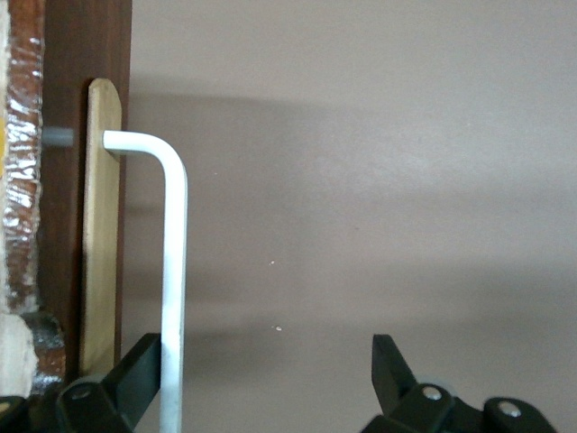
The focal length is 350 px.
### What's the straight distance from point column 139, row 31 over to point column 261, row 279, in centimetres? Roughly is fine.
~22 centimetres

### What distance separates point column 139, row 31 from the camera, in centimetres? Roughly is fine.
28 centimetres.

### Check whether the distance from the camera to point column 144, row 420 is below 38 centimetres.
Yep.

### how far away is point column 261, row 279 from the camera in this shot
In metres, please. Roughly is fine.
Somewhere near 0.29 metres.

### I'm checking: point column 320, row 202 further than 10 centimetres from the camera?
Yep.

